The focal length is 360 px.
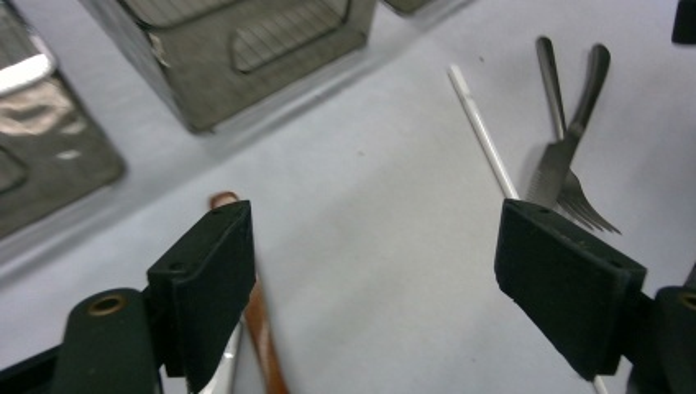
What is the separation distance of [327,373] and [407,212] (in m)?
0.098

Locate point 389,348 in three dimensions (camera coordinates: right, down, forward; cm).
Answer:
(2.1, 7.6, 17.8)

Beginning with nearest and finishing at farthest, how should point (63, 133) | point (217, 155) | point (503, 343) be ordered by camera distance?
point (63, 133)
point (503, 343)
point (217, 155)

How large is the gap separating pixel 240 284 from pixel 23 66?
0.126 m

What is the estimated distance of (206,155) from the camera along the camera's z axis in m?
0.212

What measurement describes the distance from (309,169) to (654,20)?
0.367m

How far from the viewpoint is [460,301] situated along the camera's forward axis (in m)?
0.193

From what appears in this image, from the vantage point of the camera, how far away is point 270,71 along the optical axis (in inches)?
8.44

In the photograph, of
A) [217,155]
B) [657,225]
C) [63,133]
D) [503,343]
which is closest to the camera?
[63,133]

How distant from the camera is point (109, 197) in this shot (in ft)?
0.631

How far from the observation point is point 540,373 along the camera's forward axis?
18.2cm

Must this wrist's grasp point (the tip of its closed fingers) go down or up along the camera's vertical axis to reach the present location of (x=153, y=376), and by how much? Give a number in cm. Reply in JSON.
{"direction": "down", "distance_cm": 1.7}

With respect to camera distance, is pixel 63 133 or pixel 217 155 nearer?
pixel 63 133

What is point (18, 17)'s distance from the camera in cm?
14.5

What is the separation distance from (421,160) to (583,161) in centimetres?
12.0

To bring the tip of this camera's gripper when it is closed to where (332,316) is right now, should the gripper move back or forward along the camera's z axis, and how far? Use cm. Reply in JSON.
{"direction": "forward", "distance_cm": 6.7}

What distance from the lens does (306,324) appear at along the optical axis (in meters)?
0.178

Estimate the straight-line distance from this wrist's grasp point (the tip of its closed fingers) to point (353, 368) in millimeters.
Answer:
95

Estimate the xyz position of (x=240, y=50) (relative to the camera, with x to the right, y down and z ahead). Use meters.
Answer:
(-0.056, -0.077, 0.186)

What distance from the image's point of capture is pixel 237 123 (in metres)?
0.224

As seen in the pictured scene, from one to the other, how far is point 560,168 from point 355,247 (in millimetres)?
147

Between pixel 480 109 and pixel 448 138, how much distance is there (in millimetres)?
39

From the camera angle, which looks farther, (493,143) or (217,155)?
(493,143)

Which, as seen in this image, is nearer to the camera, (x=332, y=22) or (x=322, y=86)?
(x=332, y=22)

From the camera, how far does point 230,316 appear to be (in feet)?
0.271

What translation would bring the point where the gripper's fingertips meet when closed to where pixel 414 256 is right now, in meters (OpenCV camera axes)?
(0.028, 0.026, 0.088)

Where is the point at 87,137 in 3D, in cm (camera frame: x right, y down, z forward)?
(-12.0, -2.8, 16.4)
